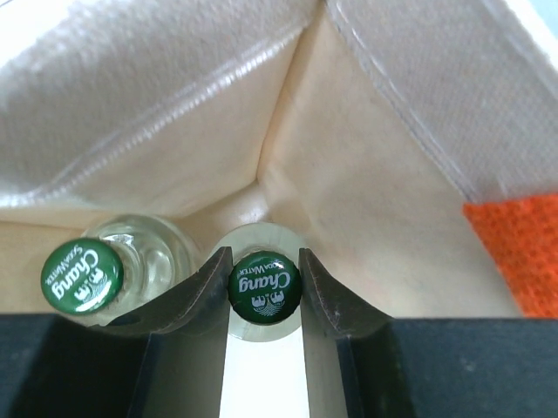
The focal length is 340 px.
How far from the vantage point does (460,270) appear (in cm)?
7.8

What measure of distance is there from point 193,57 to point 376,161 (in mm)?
47

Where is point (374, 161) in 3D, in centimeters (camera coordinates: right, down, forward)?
(2.2, -1.2, 8.1)

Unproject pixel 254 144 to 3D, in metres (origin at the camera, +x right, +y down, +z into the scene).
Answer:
(-0.011, -0.028, 0.137)

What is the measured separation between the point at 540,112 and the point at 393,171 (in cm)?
3.5

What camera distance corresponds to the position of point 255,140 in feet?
0.429

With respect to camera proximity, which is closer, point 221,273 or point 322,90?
point 322,90

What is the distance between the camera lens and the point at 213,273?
11.0 centimetres

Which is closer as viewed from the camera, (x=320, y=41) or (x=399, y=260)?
(x=320, y=41)

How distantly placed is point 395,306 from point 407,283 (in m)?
0.030

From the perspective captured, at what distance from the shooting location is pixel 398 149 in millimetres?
70

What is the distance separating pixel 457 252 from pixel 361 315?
0.025 metres

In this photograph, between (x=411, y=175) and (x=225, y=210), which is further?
(x=225, y=210)

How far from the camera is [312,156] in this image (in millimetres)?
115

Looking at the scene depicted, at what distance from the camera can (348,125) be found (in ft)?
0.266

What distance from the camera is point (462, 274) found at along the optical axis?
79 mm

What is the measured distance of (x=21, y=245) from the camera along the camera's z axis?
0.148 m

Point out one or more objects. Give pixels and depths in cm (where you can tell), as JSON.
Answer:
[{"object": "stiff cream canvas bag", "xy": [366, 192], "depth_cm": 9.6}, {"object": "glass beverage", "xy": [263, 288]}]
